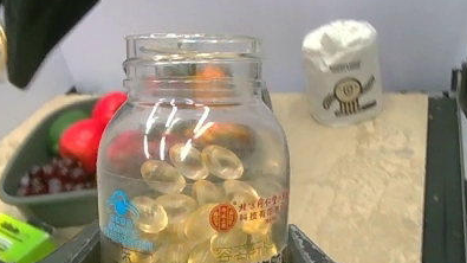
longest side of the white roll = 14.0 cm
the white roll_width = 9.6 cm
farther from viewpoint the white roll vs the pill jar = the white roll
